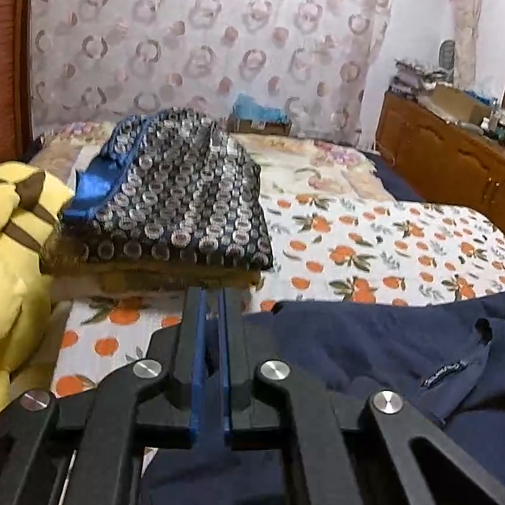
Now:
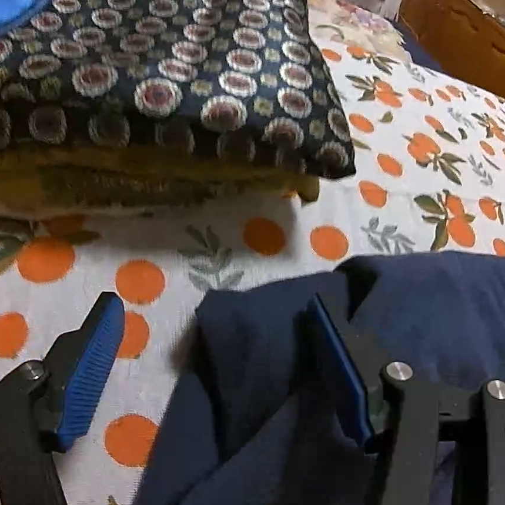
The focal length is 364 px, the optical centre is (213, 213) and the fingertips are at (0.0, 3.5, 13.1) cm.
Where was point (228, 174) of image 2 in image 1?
[212, 273]
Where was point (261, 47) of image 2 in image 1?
[226, 212]
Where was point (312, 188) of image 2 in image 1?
[256, 278]
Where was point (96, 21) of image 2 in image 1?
[145, 200]
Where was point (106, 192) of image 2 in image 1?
[156, 283]
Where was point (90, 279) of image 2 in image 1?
[148, 324]
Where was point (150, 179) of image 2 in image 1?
[176, 276]
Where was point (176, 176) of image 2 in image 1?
[188, 274]
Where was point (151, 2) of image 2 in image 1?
[171, 188]
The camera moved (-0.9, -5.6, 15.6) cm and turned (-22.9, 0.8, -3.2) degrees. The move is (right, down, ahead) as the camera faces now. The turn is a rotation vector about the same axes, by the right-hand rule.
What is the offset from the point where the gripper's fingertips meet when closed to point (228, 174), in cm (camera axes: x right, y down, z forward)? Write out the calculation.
In image 1: (212, 273)
Lens distortion: small
With the camera's turn undone = (212, 273) rotated by (22.9, -0.8, 3.2) degrees = (208, 125)
Disparity in y = 125 - 174 = -49 px
Pixels from centre = 125 - 213 = -88 px
Depth = (focal length * move down - pixels from centre * move ahead) / disparity = (364 * (-5.6) - (-88) * 15.6) / (-49) = (-2038.4 - (-1372.8)) / (-49) = -665.6 / (-49) = 13.6 cm
Right of the camera = (x - centre x) * depth / focal length = (228 - 213) * 13.6 / 364 = 0.6 cm
Down from the camera = (y - centre y) * depth / focal length = (174 - 213) * 13.6 / 364 = -1.5 cm
Offset = (right, down, depth) - fingertips = (0.6, -1.5, 13.6) - (0.0, 3.5, 13.1) = (0.6, -5.0, 0.5) cm
Is that point where the fingertips would close? no
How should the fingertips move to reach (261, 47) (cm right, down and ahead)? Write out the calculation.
In image 1: (226, 212)
Lens distortion: too large to triangulate
Depth ≈ 14.7 cm
Right of the camera ≈ 2.1 cm
Down from the camera ≈ -7.3 cm
Offset = (right, down, depth) - fingertips = (2.1, -7.3, 14.7) - (0.0, 3.5, 13.1) = (2.1, -10.8, 1.6) cm
Is that point where the fingertips would close? no
